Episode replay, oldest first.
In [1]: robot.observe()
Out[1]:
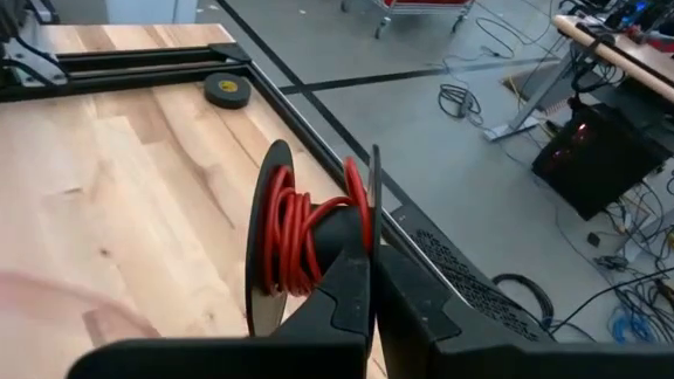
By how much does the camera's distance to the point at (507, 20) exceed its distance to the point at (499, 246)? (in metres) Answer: 2.67
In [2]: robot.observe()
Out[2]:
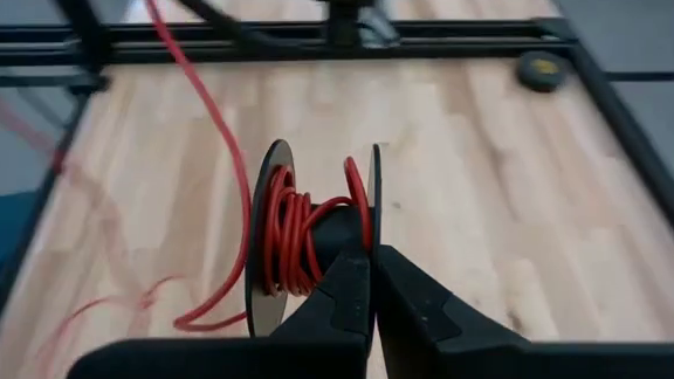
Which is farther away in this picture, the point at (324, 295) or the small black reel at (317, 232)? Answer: small black reel at (317, 232)
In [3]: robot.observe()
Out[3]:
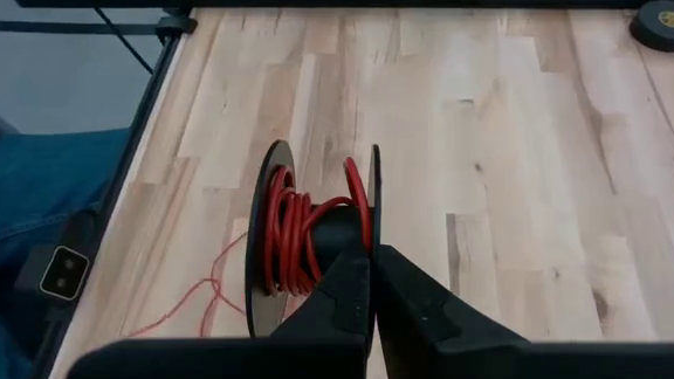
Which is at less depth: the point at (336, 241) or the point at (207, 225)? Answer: point at (336, 241)
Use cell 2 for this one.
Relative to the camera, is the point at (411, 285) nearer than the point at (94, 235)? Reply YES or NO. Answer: YES
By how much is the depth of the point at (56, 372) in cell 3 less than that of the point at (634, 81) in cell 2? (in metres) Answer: 1.44
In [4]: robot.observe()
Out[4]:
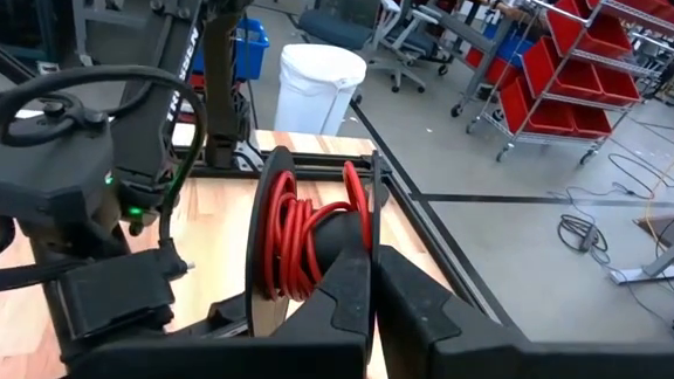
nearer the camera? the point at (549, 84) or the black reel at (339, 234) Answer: black reel at (339, 234)
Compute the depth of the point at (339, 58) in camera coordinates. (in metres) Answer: 1.93
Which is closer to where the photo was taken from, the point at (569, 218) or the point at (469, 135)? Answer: point at (569, 218)
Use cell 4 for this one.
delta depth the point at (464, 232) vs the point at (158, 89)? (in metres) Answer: 1.84
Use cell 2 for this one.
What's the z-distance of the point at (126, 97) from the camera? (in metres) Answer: 0.53
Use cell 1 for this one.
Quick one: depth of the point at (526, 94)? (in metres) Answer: 3.03
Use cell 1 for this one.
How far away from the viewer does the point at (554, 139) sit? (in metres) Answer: 2.29
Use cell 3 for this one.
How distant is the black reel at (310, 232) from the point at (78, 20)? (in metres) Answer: 2.16
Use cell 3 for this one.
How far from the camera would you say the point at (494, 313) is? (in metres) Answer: 0.35
